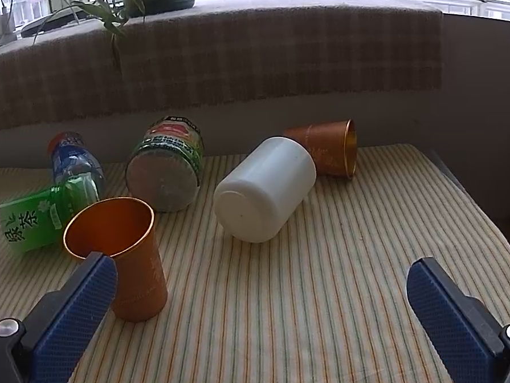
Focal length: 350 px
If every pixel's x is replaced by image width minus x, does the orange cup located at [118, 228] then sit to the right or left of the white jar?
Right.
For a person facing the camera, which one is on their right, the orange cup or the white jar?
The orange cup.
